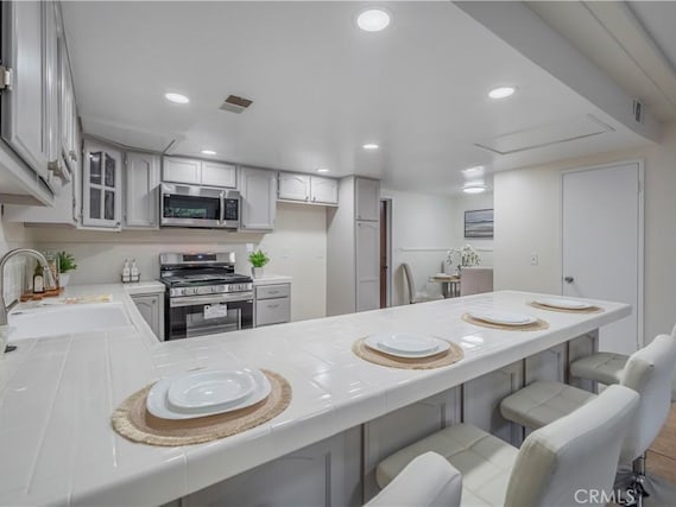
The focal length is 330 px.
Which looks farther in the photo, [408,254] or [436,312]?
[408,254]

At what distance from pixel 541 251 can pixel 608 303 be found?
1.72 m

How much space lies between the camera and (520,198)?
3.93m

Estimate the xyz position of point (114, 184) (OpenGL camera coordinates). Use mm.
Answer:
(-2062, 637, -3094)

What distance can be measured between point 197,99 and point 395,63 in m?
1.26

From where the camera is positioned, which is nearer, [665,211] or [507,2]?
[507,2]

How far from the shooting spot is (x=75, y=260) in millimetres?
3247

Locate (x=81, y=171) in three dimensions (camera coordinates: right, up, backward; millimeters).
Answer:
(-2124, 679, -2776)

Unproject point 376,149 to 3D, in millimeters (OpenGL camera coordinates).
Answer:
(367, 1005, -3194)

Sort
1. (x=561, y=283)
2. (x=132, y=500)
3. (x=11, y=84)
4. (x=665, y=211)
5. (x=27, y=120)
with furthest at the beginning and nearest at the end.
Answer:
(x=561, y=283) → (x=665, y=211) → (x=27, y=120) → (x=11, y=84) → (x=132, y=500)

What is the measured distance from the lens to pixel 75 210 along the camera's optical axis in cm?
247

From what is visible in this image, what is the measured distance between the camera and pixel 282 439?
0.68m

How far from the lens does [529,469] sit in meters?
0.66

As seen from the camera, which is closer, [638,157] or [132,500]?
[132,500]

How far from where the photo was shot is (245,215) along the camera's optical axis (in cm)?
385

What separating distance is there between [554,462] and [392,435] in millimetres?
622

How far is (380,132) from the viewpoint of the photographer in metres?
2.72

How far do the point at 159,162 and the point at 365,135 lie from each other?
6.86 ft

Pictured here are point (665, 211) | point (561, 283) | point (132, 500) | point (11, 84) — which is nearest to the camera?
point (132, 500)

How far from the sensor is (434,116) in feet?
7.82

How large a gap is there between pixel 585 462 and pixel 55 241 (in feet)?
13.3

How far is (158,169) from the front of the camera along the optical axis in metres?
3.35

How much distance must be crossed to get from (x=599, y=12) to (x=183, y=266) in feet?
12.7
